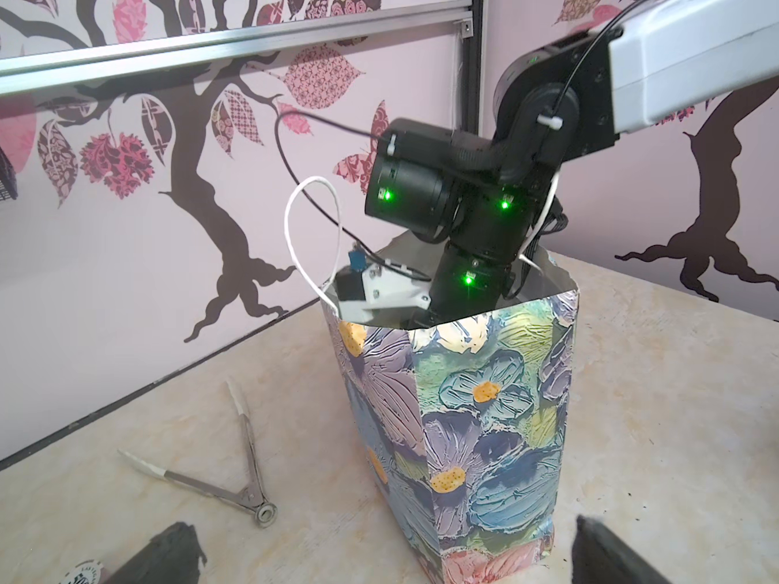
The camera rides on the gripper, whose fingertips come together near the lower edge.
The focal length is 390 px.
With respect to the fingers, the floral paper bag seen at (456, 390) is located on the right.
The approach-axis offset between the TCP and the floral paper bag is 136 millimeters.
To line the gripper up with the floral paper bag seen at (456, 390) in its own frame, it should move 50 millimeters right and 55 millimeters down.
